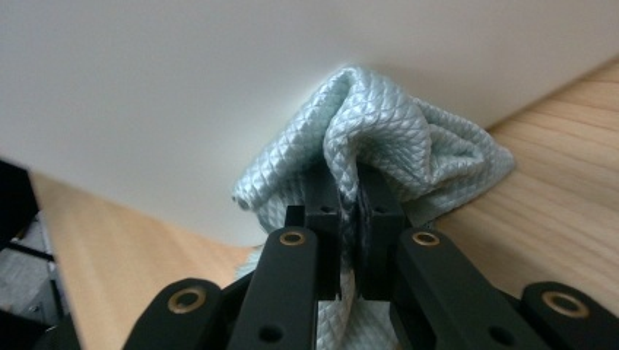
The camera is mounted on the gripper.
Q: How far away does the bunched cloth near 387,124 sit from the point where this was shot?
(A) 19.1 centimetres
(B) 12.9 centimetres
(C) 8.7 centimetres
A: (C)
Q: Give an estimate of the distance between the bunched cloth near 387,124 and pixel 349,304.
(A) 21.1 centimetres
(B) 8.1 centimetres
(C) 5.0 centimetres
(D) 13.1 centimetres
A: (C)
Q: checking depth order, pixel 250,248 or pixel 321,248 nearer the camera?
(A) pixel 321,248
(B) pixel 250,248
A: (A)
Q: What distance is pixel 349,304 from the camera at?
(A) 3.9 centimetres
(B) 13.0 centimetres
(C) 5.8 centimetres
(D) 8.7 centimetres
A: (D)
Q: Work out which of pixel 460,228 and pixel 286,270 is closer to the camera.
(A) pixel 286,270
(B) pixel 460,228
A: (A)
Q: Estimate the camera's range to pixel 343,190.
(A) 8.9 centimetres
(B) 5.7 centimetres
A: (A)
